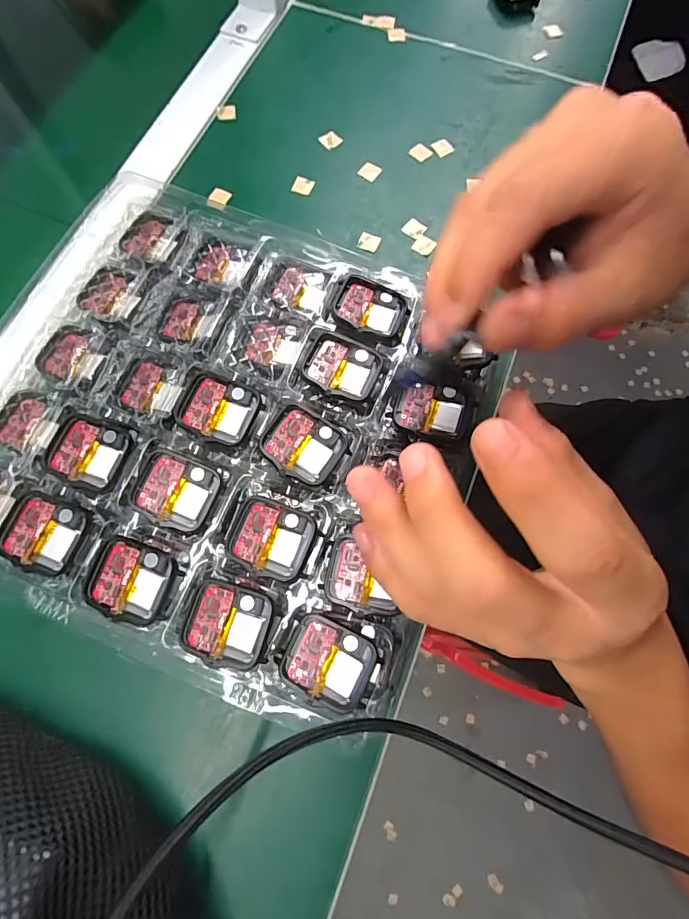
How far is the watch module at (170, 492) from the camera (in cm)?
24.2
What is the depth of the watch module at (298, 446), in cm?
25.0
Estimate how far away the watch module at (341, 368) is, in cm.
26.3
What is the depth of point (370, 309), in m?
0.275
